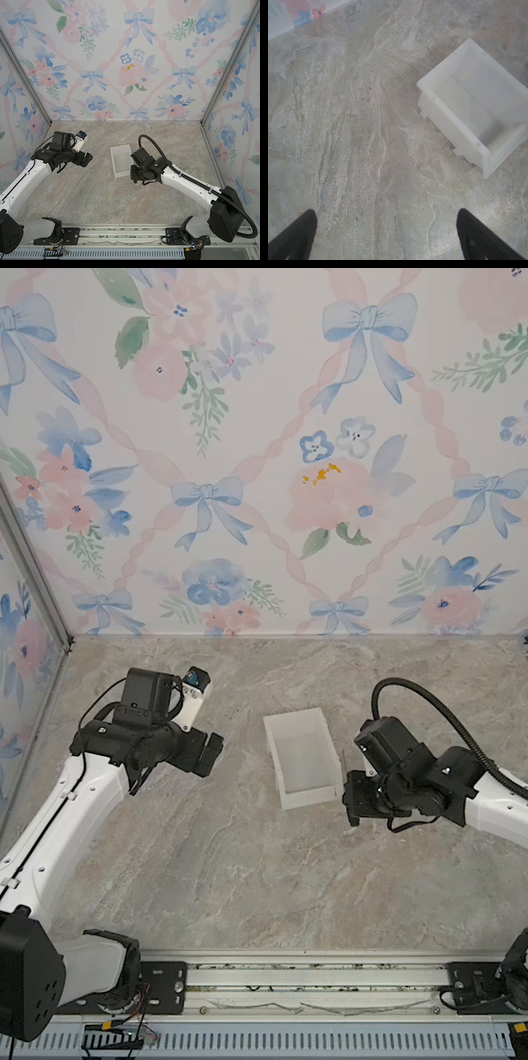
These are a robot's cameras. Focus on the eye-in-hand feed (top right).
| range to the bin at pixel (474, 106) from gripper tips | 27.8cm |
